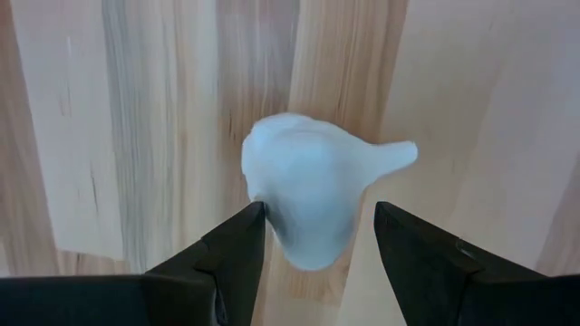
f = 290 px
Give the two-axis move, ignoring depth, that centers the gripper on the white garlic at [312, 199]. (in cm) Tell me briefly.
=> 0.3 cm to the left and 0.6 cm up should do it.
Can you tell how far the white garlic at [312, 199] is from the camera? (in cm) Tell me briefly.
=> It's 10.9 cm away.
